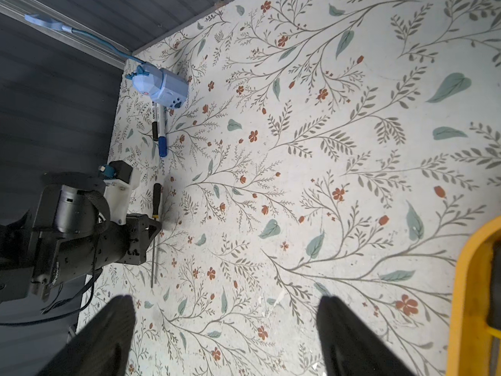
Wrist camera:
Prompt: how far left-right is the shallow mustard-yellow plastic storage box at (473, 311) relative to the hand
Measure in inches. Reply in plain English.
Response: The horizontal offset in the image from the tool tip to the shallow mustard-yellow plastic storage box at (473, 311) is 6.9 inches to the right.

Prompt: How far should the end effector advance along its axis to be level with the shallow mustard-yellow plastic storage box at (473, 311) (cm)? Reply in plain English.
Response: Along where the gripper points, the separation between its tips and the shallow mustard-yellow plastic storage box at (473, 311) is 6.0 centimetres.

